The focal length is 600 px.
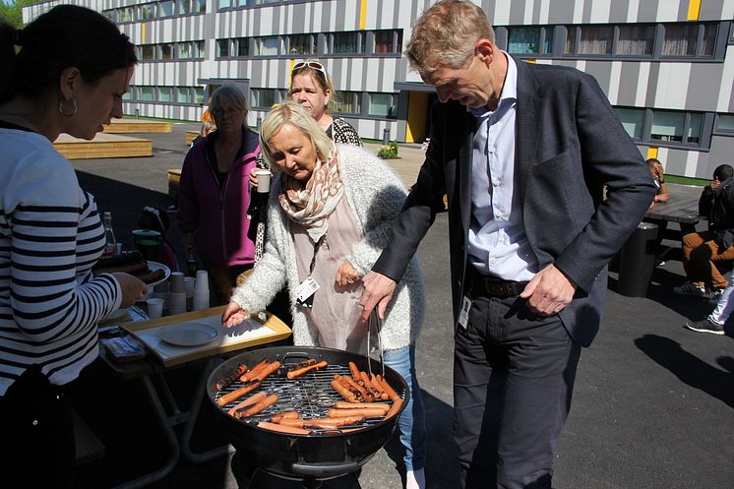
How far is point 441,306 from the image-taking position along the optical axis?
21.1 ft

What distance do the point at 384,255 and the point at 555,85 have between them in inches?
38.3

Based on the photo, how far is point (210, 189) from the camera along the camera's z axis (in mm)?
4191

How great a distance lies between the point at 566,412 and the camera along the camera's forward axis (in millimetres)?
2336

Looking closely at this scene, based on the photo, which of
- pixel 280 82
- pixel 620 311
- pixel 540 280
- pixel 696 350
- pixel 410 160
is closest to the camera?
pixel 540 280

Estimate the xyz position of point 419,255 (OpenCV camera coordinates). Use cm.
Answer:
(76, 16, 859)

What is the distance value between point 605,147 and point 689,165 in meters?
23.6

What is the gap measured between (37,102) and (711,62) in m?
24.3

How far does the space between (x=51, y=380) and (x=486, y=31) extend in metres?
1.74

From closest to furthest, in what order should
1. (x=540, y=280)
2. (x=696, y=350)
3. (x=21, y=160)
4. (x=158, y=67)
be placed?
(x=21, y=160)
(x=540, y=280)
(x=696, y=350)
(x=158, y=67)

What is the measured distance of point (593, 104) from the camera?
6.39 ft

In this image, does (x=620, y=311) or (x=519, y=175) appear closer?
(x=519, y=175)

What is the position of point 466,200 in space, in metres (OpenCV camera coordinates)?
(0.38, -0.17, 2.24)

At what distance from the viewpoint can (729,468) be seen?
3.61m

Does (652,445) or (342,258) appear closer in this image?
(342,258)

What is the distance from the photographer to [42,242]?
1.53 m

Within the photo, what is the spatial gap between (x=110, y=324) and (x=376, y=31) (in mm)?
30284

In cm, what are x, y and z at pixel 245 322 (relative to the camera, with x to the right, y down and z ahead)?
(-64, 41, 314)

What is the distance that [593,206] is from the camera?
6.94 ft

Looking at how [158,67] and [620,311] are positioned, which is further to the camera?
[158,67]

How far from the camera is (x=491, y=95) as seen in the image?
210cm

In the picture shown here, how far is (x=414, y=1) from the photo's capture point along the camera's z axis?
28719mm

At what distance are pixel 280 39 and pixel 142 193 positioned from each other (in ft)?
88.3
